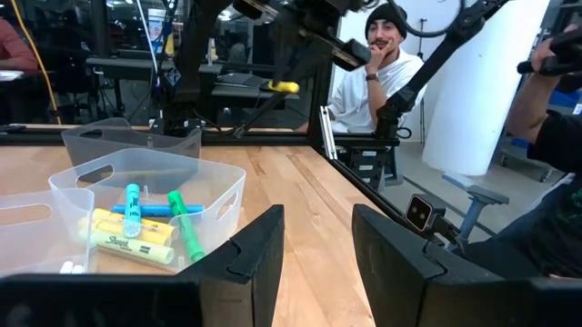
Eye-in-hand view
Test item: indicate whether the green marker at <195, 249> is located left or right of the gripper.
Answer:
Left.
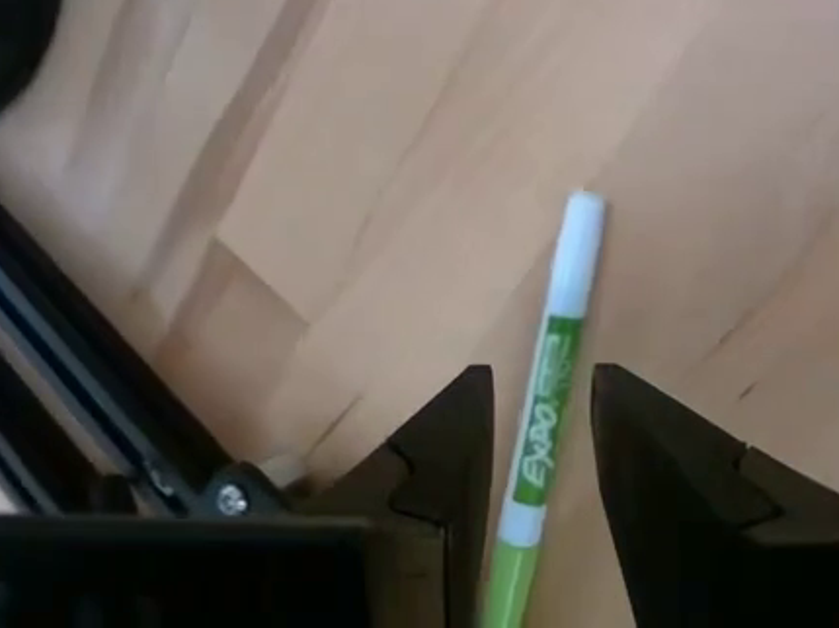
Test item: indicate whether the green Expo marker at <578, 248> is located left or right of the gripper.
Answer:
Right.
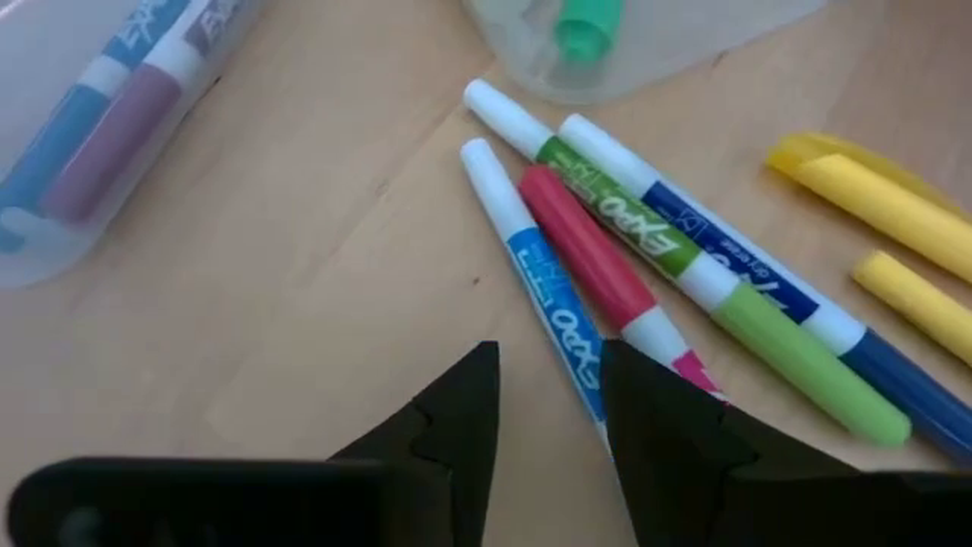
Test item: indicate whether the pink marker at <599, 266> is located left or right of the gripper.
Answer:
Right.
